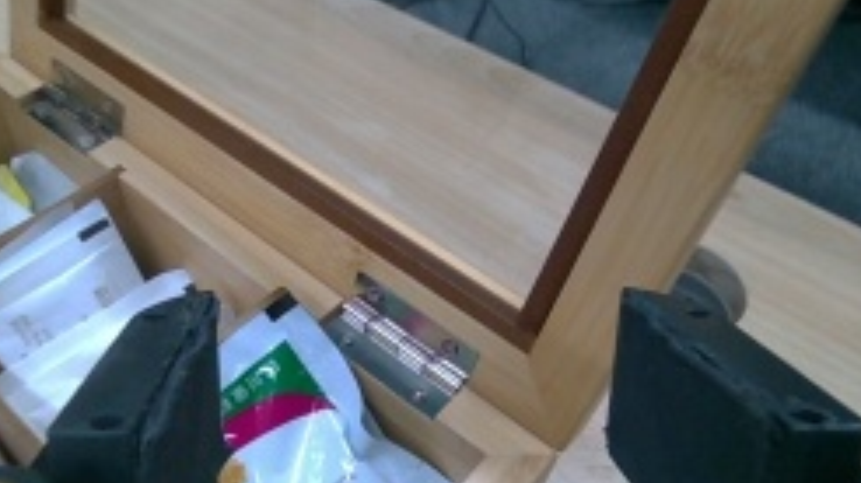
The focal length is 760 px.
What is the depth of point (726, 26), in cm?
12.8
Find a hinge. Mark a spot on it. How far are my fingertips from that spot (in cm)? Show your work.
Where the fingertips would meet: at (412, 334), depth ≈ 11.2 cm
Hinge: at (393, 337), depth ≈ 19.3 cm
Forward = object depth − fingertip depth = 19.3 − 11.2 = 8.1 cm
Right of the fingertips ≈ 0.2 cm
Down from the fingertips ≈ 0.5 cm
Distance = √(forward² + right² + down²) = √(8.1² + 0.2² + 0.5²) = 8.1 cm
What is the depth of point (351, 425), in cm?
18.8
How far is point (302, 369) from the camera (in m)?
0.194
